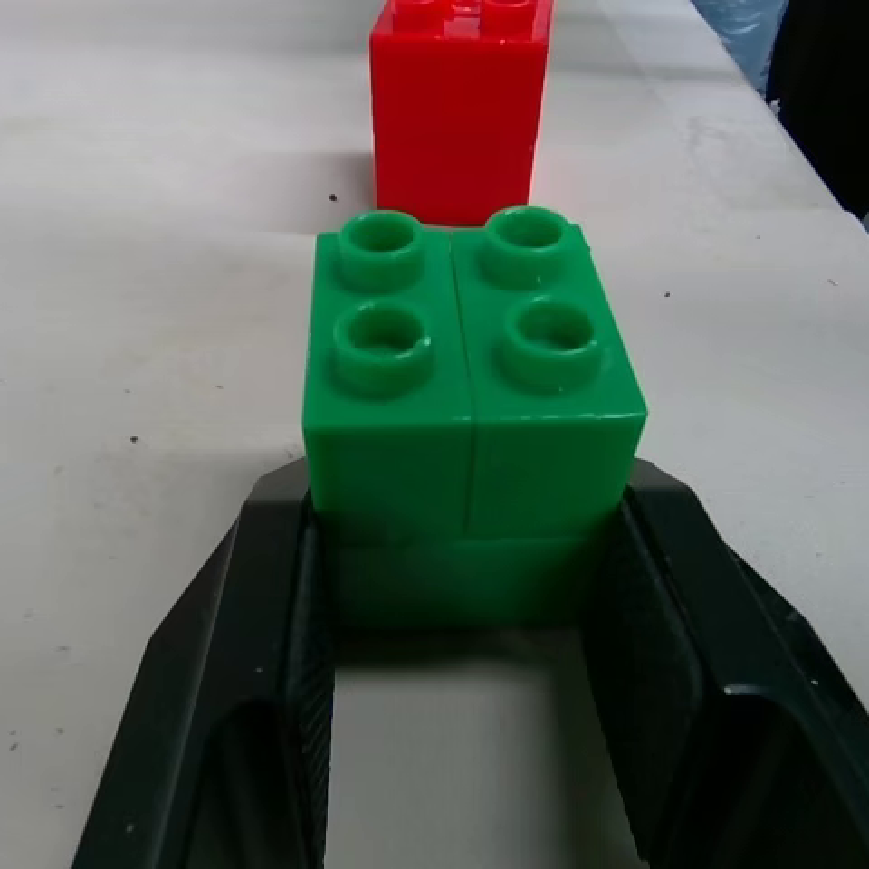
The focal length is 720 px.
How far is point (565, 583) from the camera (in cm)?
8.7
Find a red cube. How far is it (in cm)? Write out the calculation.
Location: (458, 64)
Edge pixels: (373, 113), (538, 113)
Span in pixels = 538 - 373 = 165 px
Real span ≈ 2.9 cm
Depth = focal length * real span / span in pixels = 720 * 2.9 / 165 = 12.7 cm
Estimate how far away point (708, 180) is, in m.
0.162
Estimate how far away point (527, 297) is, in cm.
8.0
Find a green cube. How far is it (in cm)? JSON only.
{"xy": [386, 393], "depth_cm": 7.1}
